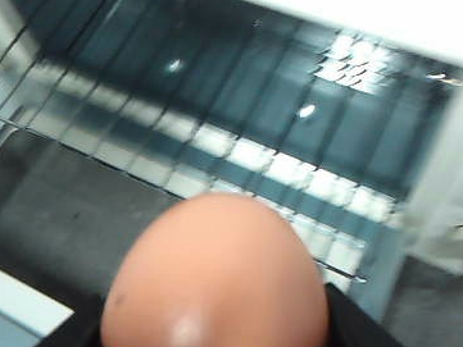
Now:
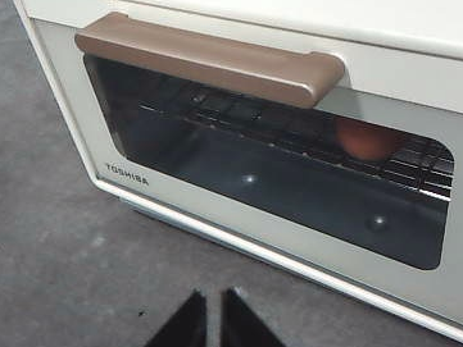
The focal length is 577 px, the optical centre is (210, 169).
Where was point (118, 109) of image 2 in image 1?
[18, 11]
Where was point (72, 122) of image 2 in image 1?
out of view
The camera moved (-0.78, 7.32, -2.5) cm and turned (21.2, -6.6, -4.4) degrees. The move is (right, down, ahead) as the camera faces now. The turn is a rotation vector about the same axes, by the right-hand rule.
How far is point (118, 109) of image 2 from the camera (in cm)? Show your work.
In image 1: (18, 11)
Lens distortion: small
Without the rotation = (18, 11) rotated by (-21.2, 6.6, 4.4) degrees = (99, 219)
Disparity in y = 219 - 109 = 110 px
Pixels from centre = 219 - 169 = 50 px
Depth = (focal length × move down - pixels from centre × move ahead) / disparity = (577 × 7.32 - 50 × (-2.5)) / 110 = (4223.64 - (-125)) / 110 = 4348.64 / 110 = 39.5 cm
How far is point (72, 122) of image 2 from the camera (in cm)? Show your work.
In image 1: out of view, so can't triangulate
Estimated depth ≈ 40.9 cm
